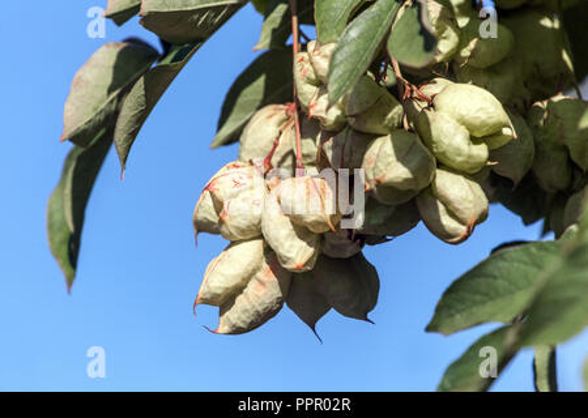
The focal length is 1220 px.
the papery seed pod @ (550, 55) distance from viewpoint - 457 millimeters
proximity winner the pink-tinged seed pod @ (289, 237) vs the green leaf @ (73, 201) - the pink-tinged seed pod
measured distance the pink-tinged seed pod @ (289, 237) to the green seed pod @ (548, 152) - 105 millimeters
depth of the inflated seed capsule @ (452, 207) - 418 millimeters
